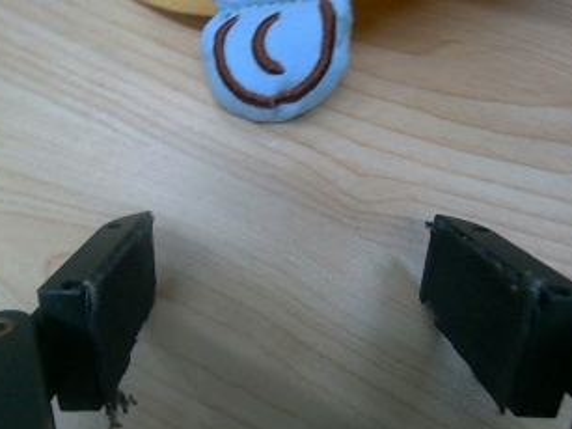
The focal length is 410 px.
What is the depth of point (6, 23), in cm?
14.8
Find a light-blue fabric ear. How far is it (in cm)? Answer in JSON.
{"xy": [274, 41], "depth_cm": 11.3}
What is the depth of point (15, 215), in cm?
11.5
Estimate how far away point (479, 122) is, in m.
0.128
